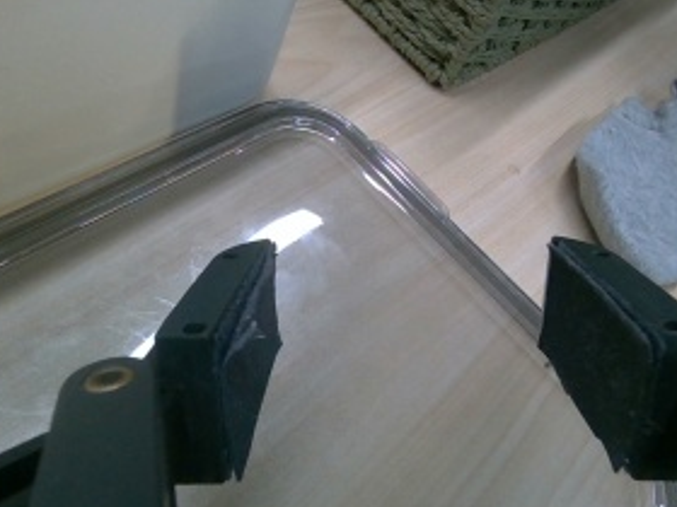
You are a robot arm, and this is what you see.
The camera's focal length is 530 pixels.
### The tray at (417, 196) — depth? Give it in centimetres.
Its depth is about 20.1 cm.

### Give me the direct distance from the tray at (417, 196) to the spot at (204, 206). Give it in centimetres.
Straight line: 7.9 cm.

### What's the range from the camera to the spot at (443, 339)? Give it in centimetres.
Roughly 17.6 cm from the viewpoint.

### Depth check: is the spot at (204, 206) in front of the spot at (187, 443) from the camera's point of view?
Nope.

